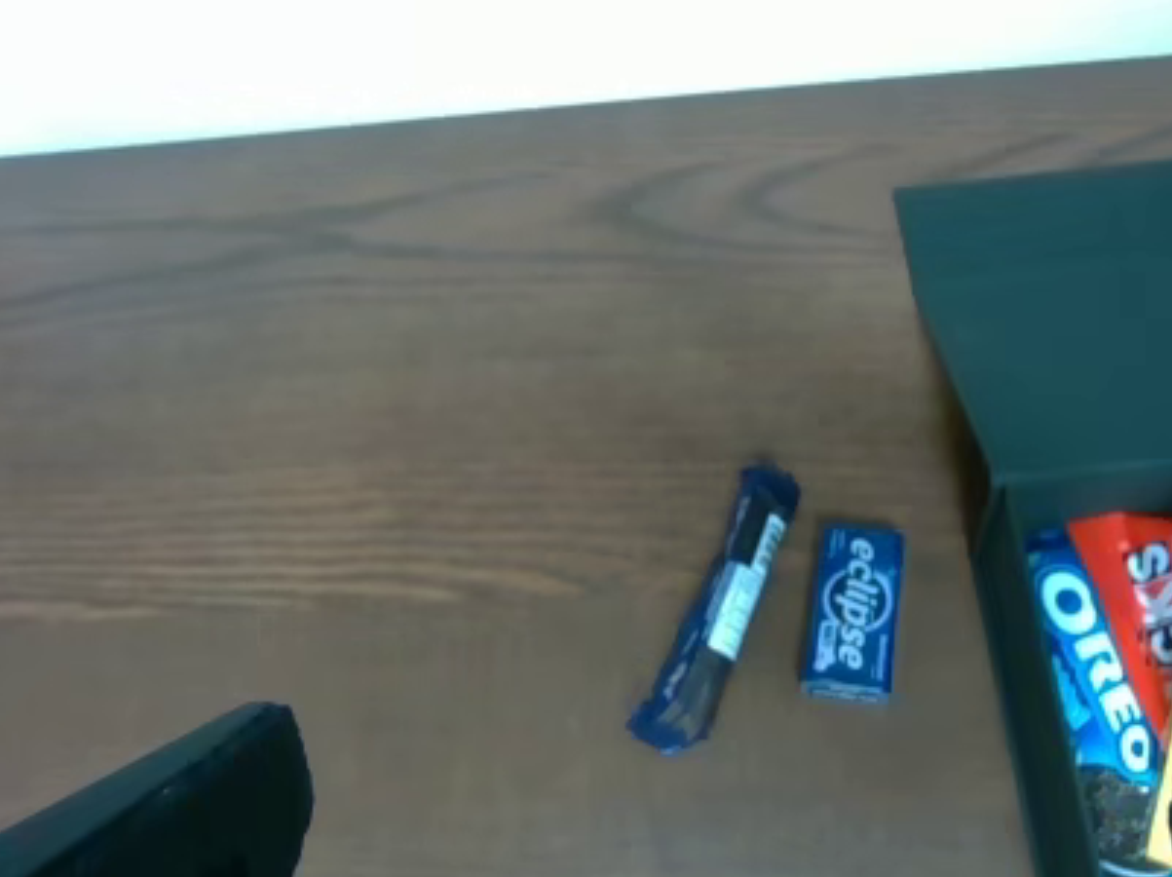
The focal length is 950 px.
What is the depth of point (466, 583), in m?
0.48
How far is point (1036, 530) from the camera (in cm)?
42.8
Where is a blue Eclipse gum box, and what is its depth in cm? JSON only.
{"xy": [863, 551], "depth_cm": 44.5}
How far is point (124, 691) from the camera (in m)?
0.47
